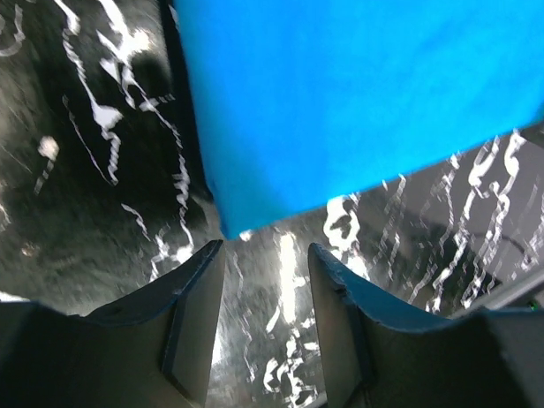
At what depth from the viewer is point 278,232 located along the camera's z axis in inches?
7.13

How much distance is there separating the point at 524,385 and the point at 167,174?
127 mm

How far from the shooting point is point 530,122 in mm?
217

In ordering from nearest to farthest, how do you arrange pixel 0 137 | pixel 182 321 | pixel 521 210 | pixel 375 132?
1. pixel 182 321
2. pixel 0 137
3. pixel 375 132
4. pixel 521 210

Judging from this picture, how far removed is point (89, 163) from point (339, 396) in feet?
0.359

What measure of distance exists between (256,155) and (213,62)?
0.129ft

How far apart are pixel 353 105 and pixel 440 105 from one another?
56 millimetres

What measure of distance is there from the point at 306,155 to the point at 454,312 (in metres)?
0.307

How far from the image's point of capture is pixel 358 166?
0.541 ft

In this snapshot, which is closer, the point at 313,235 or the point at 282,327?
the point at 313,235

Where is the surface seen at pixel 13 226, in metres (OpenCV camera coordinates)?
(-0.089, 0.008, 0.117)

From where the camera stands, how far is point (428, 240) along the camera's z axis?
264 millimetres

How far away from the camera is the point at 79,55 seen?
105 mm

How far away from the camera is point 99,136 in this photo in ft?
0.388

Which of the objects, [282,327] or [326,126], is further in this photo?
[282,327]

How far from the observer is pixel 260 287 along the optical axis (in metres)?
0.193

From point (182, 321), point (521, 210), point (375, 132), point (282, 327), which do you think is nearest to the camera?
point (182, 321)

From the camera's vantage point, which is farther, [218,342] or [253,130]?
[218,342]

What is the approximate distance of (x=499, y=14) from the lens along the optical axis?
6.40 inches

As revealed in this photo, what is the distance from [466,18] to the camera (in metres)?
0.155

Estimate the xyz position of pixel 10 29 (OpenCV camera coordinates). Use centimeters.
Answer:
(-7.3, -4.8, 9.5)

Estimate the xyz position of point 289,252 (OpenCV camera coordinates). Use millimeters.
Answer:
(10, 27, 192)

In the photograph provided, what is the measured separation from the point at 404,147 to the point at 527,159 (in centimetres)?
18.3
